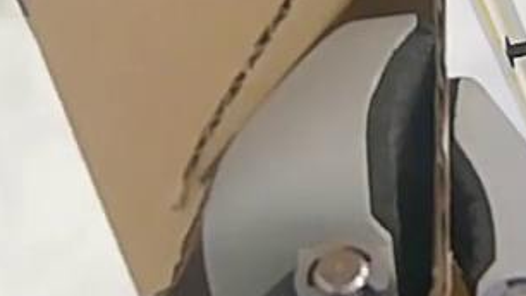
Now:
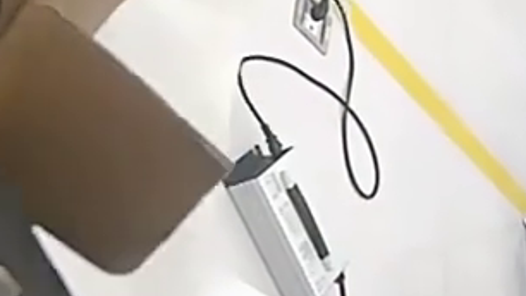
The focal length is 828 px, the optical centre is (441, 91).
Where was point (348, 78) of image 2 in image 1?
hidden
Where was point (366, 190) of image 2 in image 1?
hidden
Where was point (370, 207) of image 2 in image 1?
hidden
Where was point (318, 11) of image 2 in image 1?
out of view
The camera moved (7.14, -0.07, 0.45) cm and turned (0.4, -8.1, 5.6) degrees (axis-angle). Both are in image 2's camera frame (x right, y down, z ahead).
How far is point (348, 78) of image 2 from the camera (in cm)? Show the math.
Match in image 1: hidden, so can't triangulate
Estimated depth ≈ 188.5 cm
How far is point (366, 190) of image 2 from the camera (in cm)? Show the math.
Match in image 1: hidden, so can't triangulate
Estimated depth ≈ 180.8 cm
